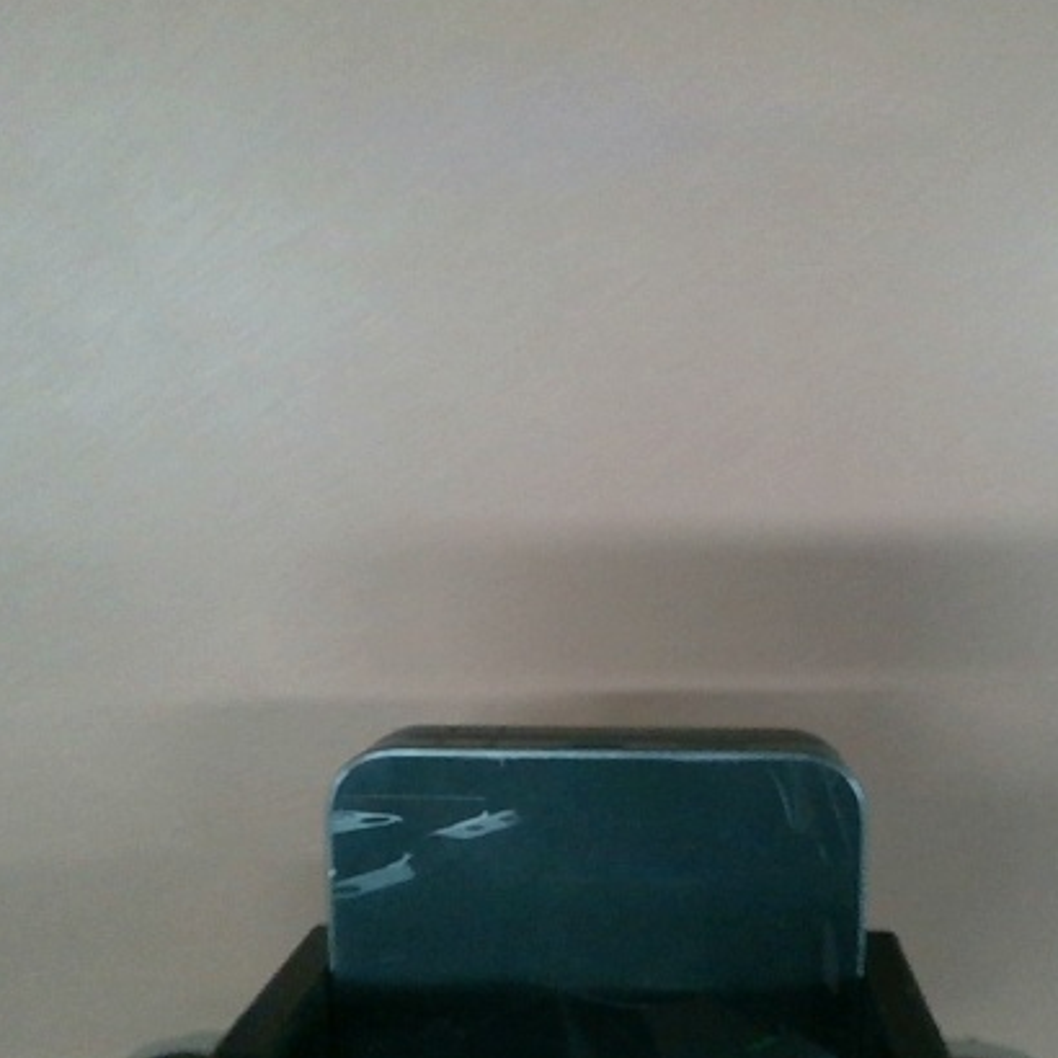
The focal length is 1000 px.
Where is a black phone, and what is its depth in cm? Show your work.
Position in the image: (599, 863)
Endpoints: (331, 974), (858, 974)
Span in the image = 858 - 331 = 527 px
Physical span ~ 7.3 cm
Depth = focal length * physical span / span in the image = 1000 * 7.3 / 527 = 13.9 cm
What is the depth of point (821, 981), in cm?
13.7
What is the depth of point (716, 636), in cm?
21.1
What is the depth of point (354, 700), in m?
0.205
